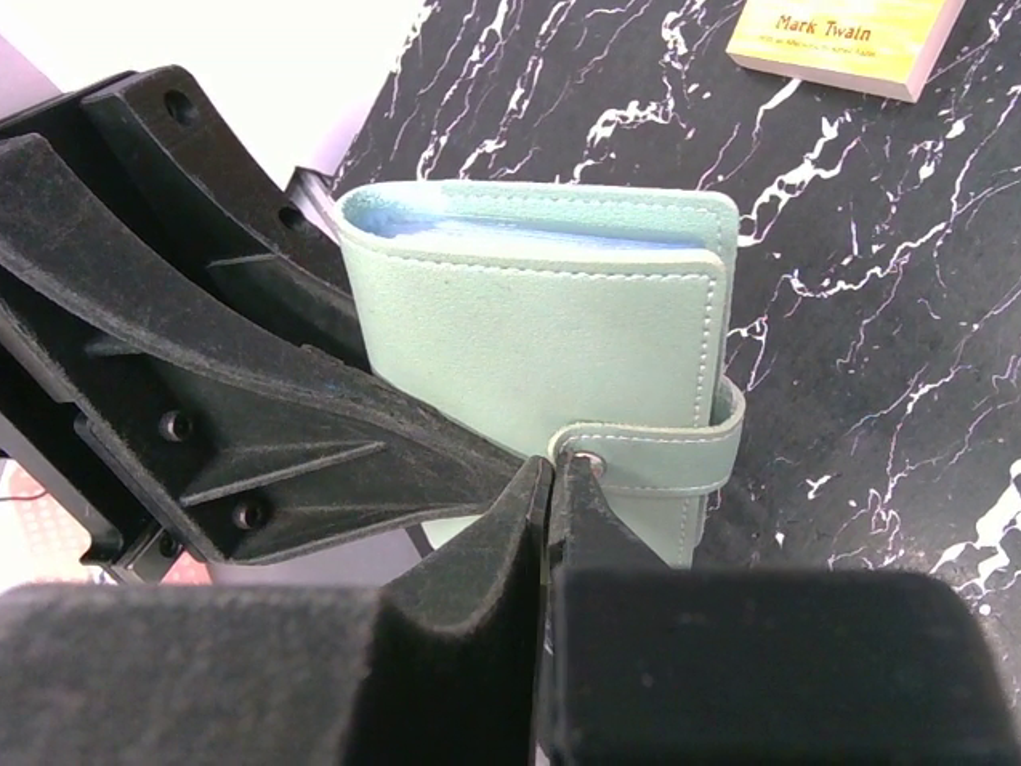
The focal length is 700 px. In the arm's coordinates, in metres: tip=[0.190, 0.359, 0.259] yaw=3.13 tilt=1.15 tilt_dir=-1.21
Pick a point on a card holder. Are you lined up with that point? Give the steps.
Card holder: pixel (544, 289)
Spot straight below the gripper: (880, 476)
Error right in the picture ≈ 0.021 m, ignoring height (the point only appears left of the landing spot because of the viewpoint)
Error up in the picture ≈ 0.030 m
Picture right, in the arm's axes = (cos(yaw), sin(yaw)) = (cos(3.13), sin(3.13)) = (-1.000, 0.012)
Picture up, in the arm's axes = (-sin(yaw), cos(yaw)) = (-0.012, -1.000)
Move = error right × picture right + error up × picture up = 0.021 × (-1.000, 0.012) + 0.030 × (-0.012, -1.000) = (-0.021, -0.030) m
Target = tip + move = (0.190, 0.359) + (-0.021, -0.030) = (0.169, 0.329) m
Length of the move = √((-0.021)² + (-0.030)²) = 0.037 m
Lined up (within 0.02 m)? 0.037 ≥ 0.02, so no
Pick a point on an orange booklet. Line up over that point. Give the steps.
Orange booklet: pixel (859, 44)
Spot straight below the gripper: (880, 476)
Error right in the picture ≈ 0.014 m, ignoring height (the point only appears left of the landing spot because of the viewpoint)
Error up in the picture ≈ 0.209 m
Picture right, in the arm's axes = (cos(yaw), sin(yaw)) = (cos(3.13), sin(3.13)) = (-1.000, 0.012)
Picture up, in the arm's axes = (-sin(yaw), cos(yaw)) = (-0.012, -1.000)
Move = error right × picture right + error up × picture up = 0.014 × (-1.000, 0.012) + 0.209 × (-0.012, -1.000) = (-0.017, -0.209) m
Target = tip + move = (0.190, 0.359) + (-0.017, -0.209) = (0.173, 0.150) m
Length of the move = √((-0.017)² + (-0.209)²) = 0.210 m
Lined up already (within 0.02 m)? 0.210 ≥ 0.02, so no
